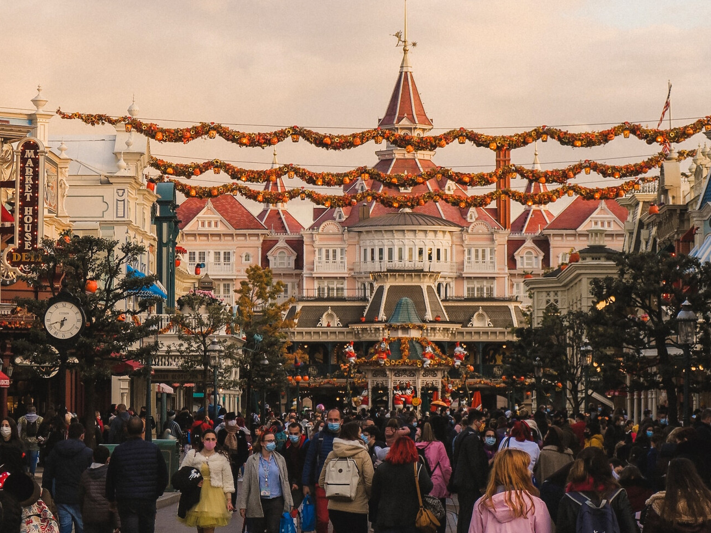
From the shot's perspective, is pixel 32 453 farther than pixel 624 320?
No

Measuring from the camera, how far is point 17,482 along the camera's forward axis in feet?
40.5

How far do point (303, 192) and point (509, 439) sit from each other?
23.7m

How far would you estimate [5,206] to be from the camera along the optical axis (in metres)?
38.0

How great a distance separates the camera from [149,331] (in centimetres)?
3193

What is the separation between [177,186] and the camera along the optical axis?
39.3m

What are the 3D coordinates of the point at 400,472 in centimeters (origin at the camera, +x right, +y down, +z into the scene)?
(44, 203, 1449)

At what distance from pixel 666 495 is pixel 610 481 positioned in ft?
2.91

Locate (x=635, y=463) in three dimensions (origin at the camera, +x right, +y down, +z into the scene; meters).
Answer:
(3.31, 2.33, 17.36)

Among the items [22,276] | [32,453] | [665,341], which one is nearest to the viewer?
[32,453]

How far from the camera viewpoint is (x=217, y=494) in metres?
16.4

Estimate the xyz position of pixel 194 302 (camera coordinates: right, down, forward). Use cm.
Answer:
(-491, 111, 4513)

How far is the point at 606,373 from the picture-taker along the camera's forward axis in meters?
43.8

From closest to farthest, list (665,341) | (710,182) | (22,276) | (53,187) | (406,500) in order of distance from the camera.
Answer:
(406,500) < (22,276) < (665,341) < (53,187) < (710,182)

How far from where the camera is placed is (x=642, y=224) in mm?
72424

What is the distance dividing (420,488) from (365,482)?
3.62 feet

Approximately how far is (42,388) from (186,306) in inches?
261

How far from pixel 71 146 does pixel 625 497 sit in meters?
53.6

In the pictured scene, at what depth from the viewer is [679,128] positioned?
118ft

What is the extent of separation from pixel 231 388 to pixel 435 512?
4830cm

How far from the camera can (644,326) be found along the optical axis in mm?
37082

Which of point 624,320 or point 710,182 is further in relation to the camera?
point 710,182

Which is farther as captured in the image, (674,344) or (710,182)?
(710,182)
